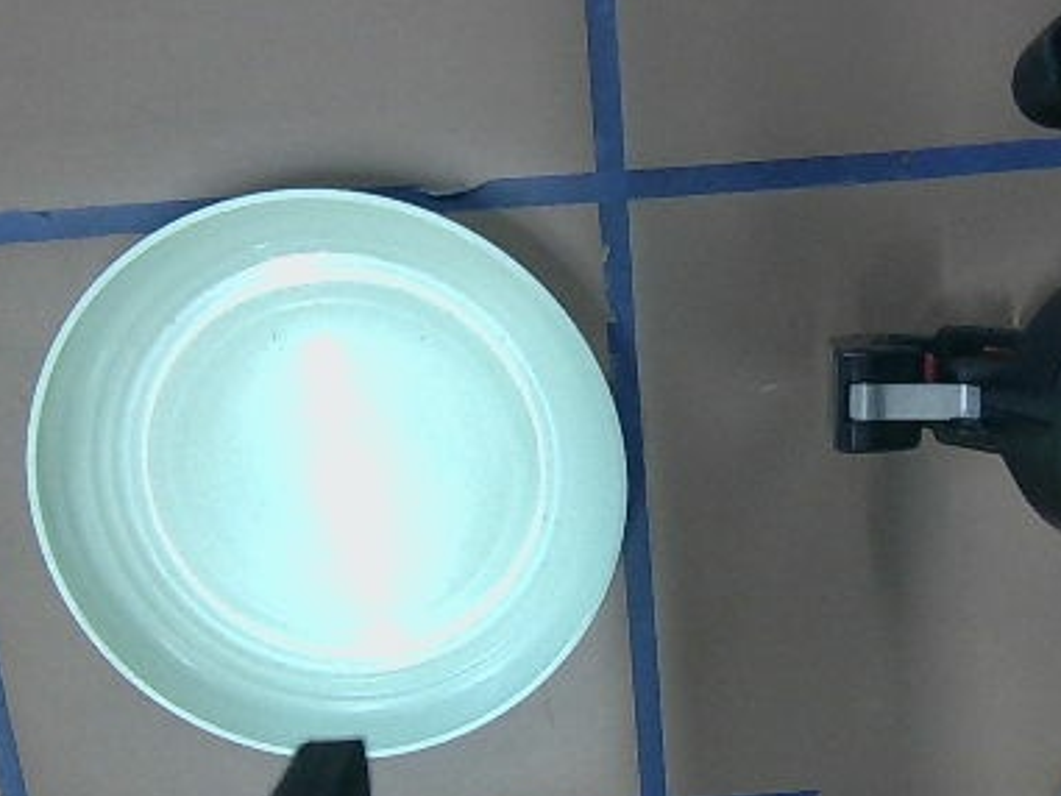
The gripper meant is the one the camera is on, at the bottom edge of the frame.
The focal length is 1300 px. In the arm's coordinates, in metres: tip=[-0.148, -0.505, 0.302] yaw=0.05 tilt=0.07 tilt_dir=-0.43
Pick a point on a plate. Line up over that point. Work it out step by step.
Plate: pixel (324, 449)
Where the gripper would land: (666, 366)
Offset right in the picture ~ -0.118 m
Offset up in the picture ~ -0.024 m
Picture right, in the arm's axes = (cos(yaw), sin(yaw)) = (cos(0.05), sin(0.05)) = (0.999, 0.050)
Picture up, in the arm's axes = (-sin(yaw), cos(yaw)) = (-0.050, 0.999)
Move = offset right * picture right + offset up * picture up = -0.118 * (0.999, 0.050) + (-0.024) * (-0.050, 0.999) = (-0.117, -0.030) m
Target = tip + move = (-0.148, -0.505) + (-0.117, -0.030) = (-0.265, -0.535) m
Length of the move = sqrt((-0.117)**2 + (-0.030)**2) = 0.121 m
Lined up already (within 0.02 m)? 0.121 >= 0.02, so no
